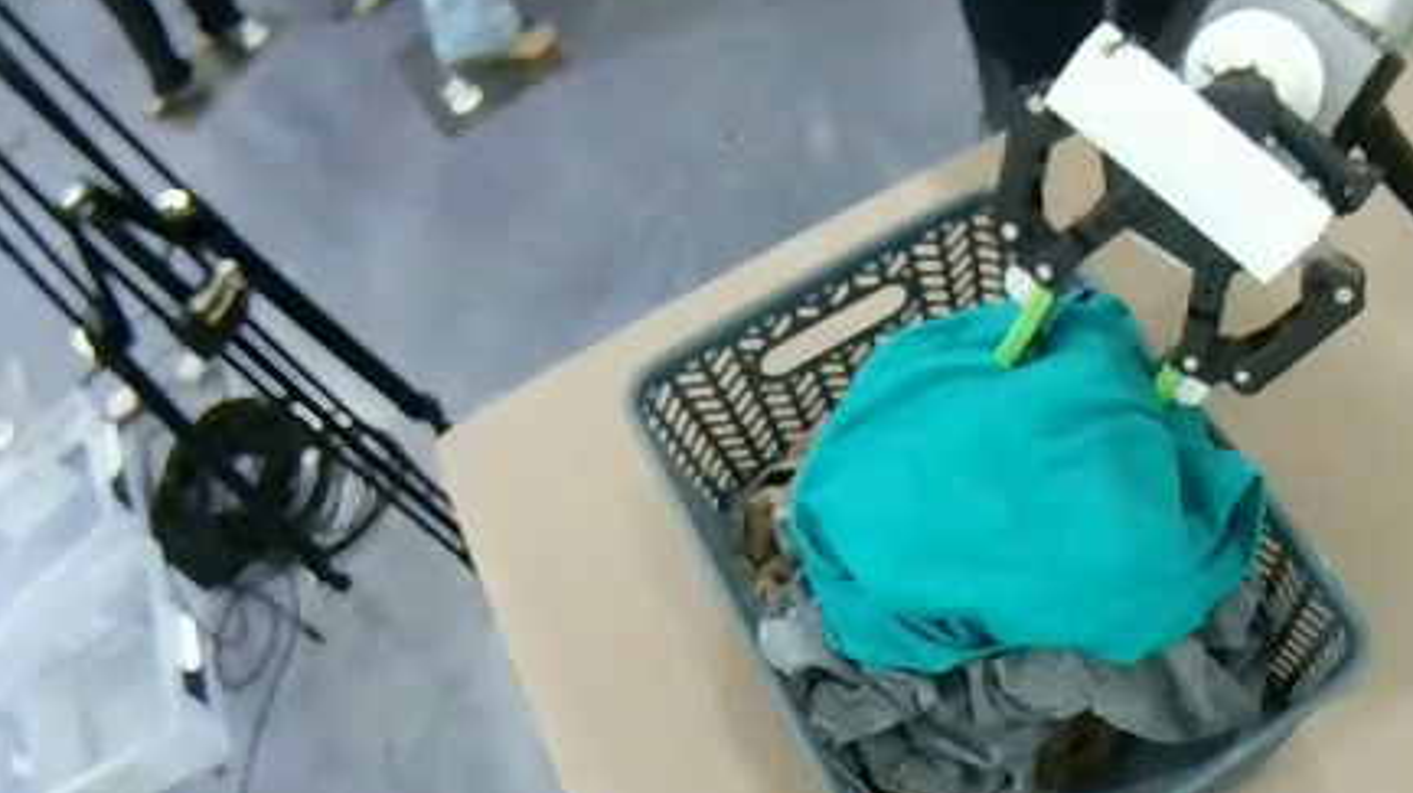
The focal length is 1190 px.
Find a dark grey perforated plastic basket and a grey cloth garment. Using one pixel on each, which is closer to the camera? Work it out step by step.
Dark grey perforated plastic basket: at (732, 396), depth ~ 60.2 cm
Grey cloth garment: at (957, 739), depth ~ 51.3 cm
Compare the depths: 51.3 < 60.2
Answer: grey cloth garment
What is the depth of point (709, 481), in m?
0.637
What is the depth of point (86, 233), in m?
1.012
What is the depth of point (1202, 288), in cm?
39.0
